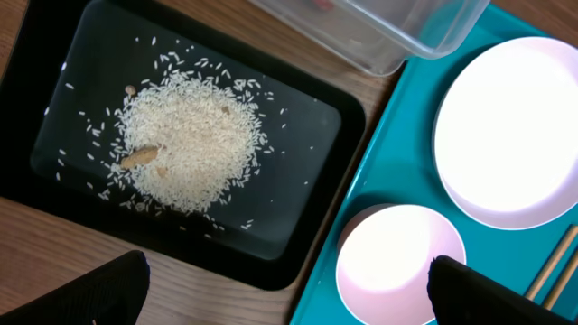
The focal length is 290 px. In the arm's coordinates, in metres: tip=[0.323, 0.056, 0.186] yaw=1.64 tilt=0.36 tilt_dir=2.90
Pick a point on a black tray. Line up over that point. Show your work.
Black tray: pixel (257, 255)
Spot straight below the gripper: (265, 176)
Offset right in the image ≈ -0.008 m
Offset up in the image ≈ -0.081 m
Image right, in the arm's axes = (cos(yaw), sin(yaw)) = (cos(1.64), sin(1.64)) = (-0.069, 0.998)
Image up, in the arm's axes = (-sin(yaw), cos(yaw)) = (-0.998, -0.069)
Move = offset right × image right + offset up × image up = -0.008 × (-0.069, 0.998) + (-0.081) × (-0.998, -0.069) = (0.081, -0.002) m
Goal = tip + move = (0.323, 0.056) + (0.081, -0.002) = (0.404, 0.054) m
Distance to move = √(0.081² + (-0.002)²) = 0.081 m
Lined up before the move (within 0.02 m)? 0.081 ≥ 0.02, so no
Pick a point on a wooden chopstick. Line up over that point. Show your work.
Wooden chopstick: pixel (538, 281)
Spot straight below the gripper: (265, 176)
Offset right in the image ≈ 0.305 m
Offset up in the image ≈ -0.121 m
Image right, in the arm's axes = (cos(yaw), sin(yaw)) = (cos(1.64), sin(1.64)) = (-0.069, 0.998)
Image up, in the arm's axes = (-sin(yaw), cos(yaw)) = (-0.998, -0.069)
Move = offset right × image right + offset up × image up = 0.305 × (-0.069, 0.998) + (-0.121) × (-0.998, -0.069) = (0.100, 0.313) m
Goal = tip + move = (0.323, 0.056) + (0.100, 0.313) = (0.423, 0.369) m
Distance to move = √(0.100² + 0.313²) = 0.329 m
Lined up before the move (within 0.02 m)? 0.329 ≥ 0.02, so no
